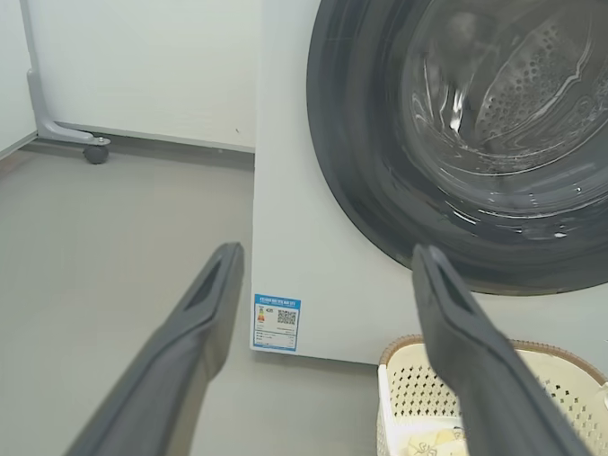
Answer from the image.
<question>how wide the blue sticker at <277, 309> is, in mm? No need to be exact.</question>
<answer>Approximately 64 mm.</answer>
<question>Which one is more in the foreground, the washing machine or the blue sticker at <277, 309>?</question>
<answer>The washing machine.</answer>
